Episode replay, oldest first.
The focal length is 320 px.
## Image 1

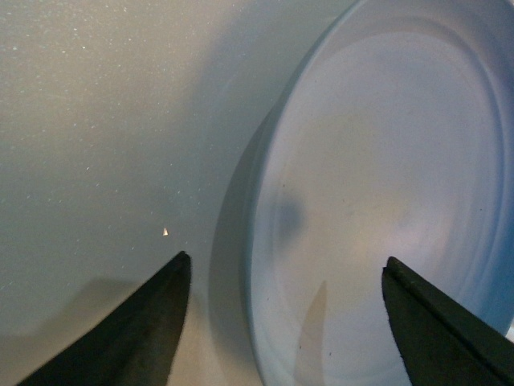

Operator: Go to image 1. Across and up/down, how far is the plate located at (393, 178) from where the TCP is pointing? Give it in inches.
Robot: right: 2.1 inches / up: 0.2 inches
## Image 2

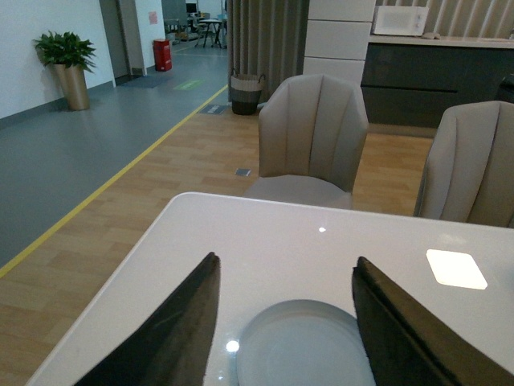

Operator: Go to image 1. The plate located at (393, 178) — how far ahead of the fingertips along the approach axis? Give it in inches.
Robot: 2.1 inches
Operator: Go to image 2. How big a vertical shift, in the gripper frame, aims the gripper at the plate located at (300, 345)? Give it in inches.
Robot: down: 13.7 inches
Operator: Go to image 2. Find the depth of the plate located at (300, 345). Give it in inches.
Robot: 18.2 inches
